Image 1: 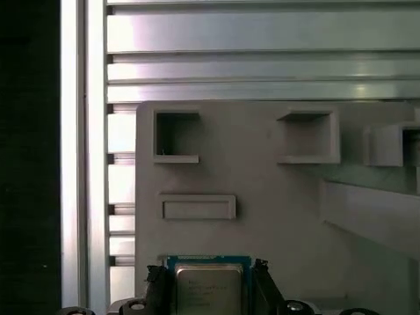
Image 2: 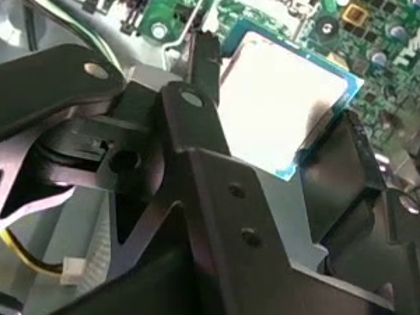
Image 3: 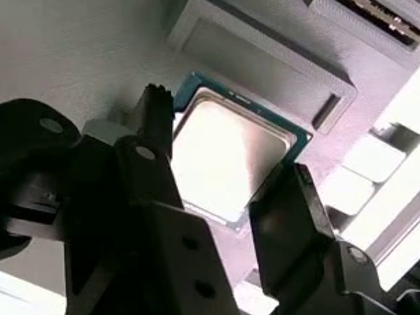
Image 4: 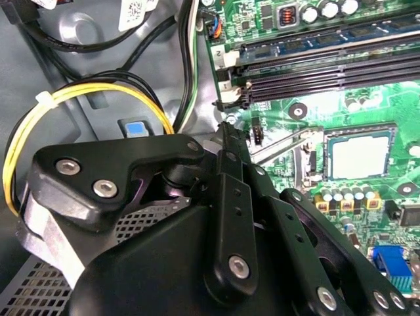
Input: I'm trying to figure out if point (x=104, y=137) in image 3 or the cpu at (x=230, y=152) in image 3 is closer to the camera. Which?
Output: point (x=104, y=137) in image 3
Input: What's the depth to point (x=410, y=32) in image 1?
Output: roughly 11.3 inches
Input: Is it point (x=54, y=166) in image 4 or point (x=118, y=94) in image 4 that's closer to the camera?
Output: point (x=54, y=166) in image 4
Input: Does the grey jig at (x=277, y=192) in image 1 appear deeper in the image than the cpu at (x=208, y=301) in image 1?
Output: yes
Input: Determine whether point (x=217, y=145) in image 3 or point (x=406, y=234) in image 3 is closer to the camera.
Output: point (x=217, y=145) in image 3
